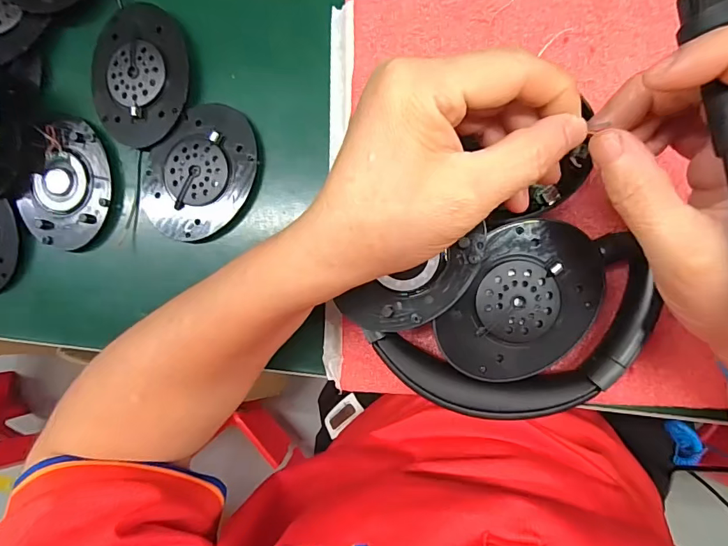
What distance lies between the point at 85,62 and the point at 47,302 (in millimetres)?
159

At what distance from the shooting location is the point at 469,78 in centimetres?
15.0

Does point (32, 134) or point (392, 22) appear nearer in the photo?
point (392, 22)

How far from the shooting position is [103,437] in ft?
0.76

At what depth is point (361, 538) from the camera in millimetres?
219

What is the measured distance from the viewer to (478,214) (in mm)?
158

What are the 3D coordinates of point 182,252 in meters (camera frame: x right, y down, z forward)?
(-0.115, -0.013, 0.286)

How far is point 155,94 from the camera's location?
282mm

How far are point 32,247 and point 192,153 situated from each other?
13.0cm

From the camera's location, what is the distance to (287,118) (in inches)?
11.11

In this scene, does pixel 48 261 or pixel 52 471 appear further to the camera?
pixel 48 261

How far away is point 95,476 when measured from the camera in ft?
0.72

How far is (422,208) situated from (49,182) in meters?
0.26

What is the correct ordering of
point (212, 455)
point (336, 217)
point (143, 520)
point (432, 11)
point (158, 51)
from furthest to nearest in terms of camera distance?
point (212, 455)
point (158, 51)
point (432, 11)
point (143, 520)
point (336, 217)

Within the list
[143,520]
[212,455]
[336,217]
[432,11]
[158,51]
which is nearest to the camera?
[336,217]

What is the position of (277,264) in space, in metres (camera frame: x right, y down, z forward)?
(-0.036, -0.003, 0.186)

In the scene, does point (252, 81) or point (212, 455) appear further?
point (212, 455)

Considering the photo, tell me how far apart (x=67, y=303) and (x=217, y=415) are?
0.15 meters

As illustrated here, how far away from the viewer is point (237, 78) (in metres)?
0.28

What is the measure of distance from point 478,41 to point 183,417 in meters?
0.26

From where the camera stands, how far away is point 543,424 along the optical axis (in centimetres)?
37.6

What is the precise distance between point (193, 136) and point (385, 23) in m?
0.13

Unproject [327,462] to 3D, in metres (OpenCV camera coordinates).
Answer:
(-0.026, 0.139, 0.319)
